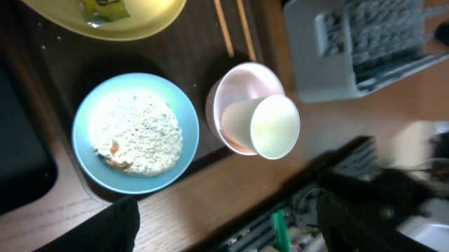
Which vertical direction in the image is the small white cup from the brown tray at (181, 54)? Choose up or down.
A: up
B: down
B
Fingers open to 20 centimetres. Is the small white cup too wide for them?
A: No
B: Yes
A
